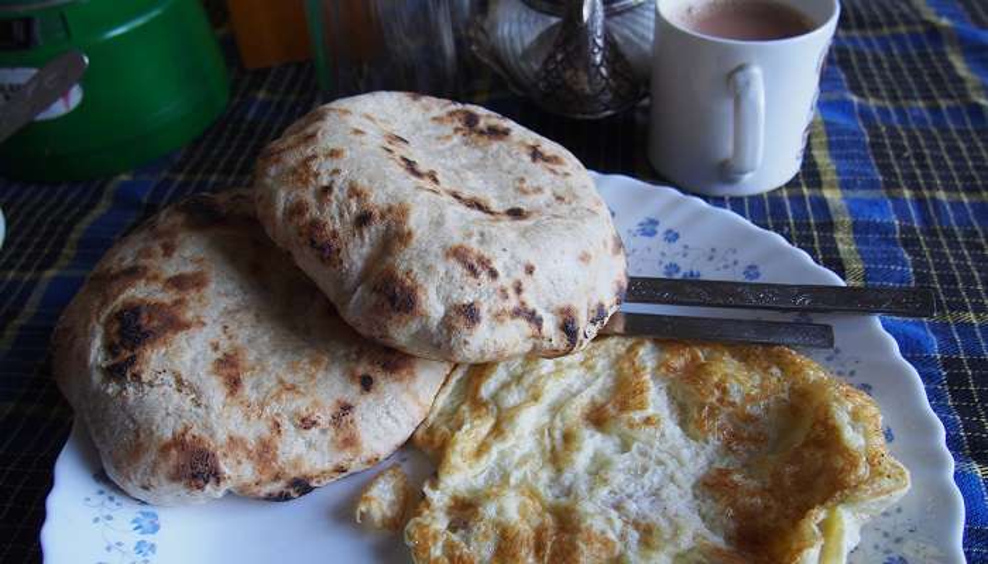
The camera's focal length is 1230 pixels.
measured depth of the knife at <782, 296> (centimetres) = 50
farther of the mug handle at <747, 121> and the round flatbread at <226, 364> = mug handle
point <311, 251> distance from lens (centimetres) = 45
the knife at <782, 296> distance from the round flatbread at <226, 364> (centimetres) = 22
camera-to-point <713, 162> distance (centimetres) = 60
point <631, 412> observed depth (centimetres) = 47
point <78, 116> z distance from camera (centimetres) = 62
